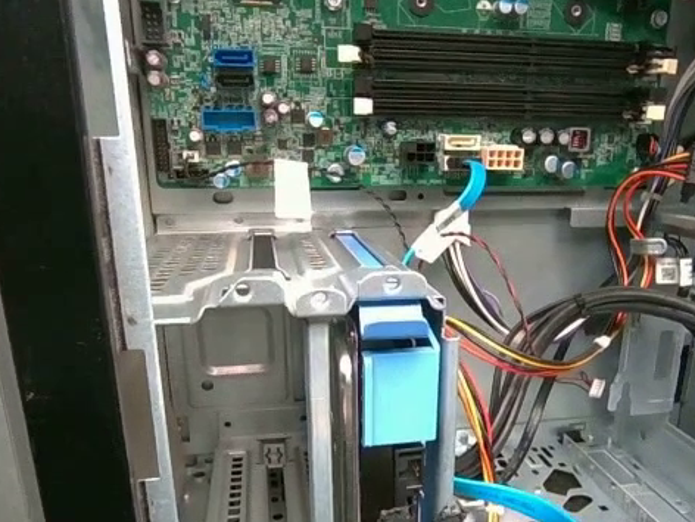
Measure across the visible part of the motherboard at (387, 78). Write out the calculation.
Real span ≈ 23.7 cm
Opposite edges: (143, 78), (660, 78)
Apparent span = 660 - 143 = 517 px
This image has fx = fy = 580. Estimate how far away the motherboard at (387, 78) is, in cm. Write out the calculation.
Depth = focal length * real span / apparent span = 580 * 23.7 / 517 = 26.6 cm
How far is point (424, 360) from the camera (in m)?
0.15
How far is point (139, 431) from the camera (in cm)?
13.3
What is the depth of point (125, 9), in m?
0.23
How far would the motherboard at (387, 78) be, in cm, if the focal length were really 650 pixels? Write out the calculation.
Depth = focal length * real span / apparent span = 650 * 23.7 / 517 = 29.8 cm
